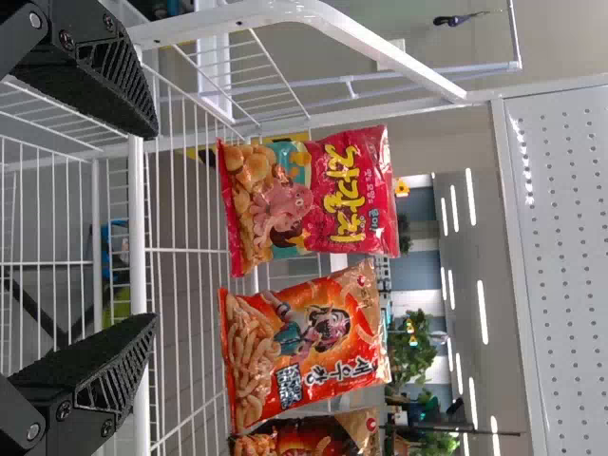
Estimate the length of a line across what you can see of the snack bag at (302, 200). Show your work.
True size ~ 21.5 cm
Endpoints: (226, 208), (392, 191)
Size in pixels = sqrt((392 - 226)**2 + (208 - 191)**2) = 167 px
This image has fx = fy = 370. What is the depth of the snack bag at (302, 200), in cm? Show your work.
Depth = focal length * true size / size in pixels = 370 * 21.5 / 167 = 47.6 cm
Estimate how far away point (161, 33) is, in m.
0.31
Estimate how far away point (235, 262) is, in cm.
46.8
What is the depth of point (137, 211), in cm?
30.4
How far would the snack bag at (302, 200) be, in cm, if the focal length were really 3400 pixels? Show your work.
Depth = focal length * true size / size in pixels = 3400 * 21.5 / 167 = 437.7 cm
